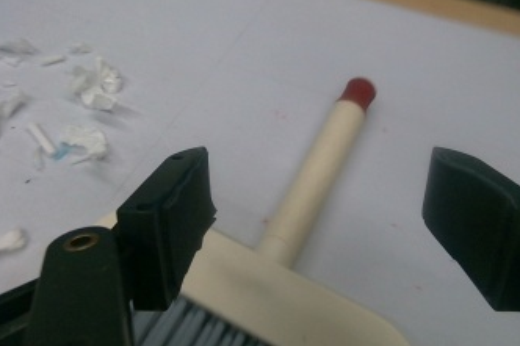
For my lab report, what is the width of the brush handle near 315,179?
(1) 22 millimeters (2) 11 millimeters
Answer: (1)
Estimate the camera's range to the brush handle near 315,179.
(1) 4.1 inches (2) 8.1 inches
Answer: (2)
